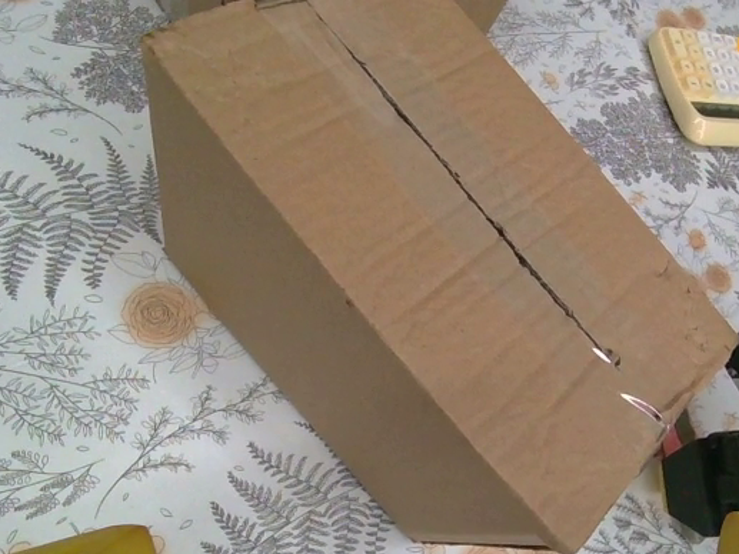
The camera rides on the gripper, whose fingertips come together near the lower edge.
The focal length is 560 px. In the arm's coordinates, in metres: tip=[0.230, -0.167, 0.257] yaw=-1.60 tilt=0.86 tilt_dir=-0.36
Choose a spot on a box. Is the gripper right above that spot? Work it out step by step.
Box: at (383, 214)
Where the gripper would land: (278, 545)
Offset right in the picture: about 0.012 m
Offset up in the picture: about 0.112 m
Picture right, in the arm's axes = (cos(yaw), sin(yaw)) = (cos(-1.60), sin(-1.60)) = (-0.029, -1.000)
Picture up, in the arm's axes = (-sin(yaw), cos(yaw)) = (1.000, -0.029)
Move = offset right * picture right + offset up * picture up = 0.012 * (-0.029, -1.000) + 0.112 * (1.000, -0.029) = (0.112, -0.015) m
Goal = tip + move = (0.230, -0.167) + (0.112, -0.015) = (0.342, -0.182) m
Distance to move = sqrt(0.112^2 + (-0.015)^2) = 0.113 m
Lined up (within 0.02 m)? 0.113 >= 0.02, so no
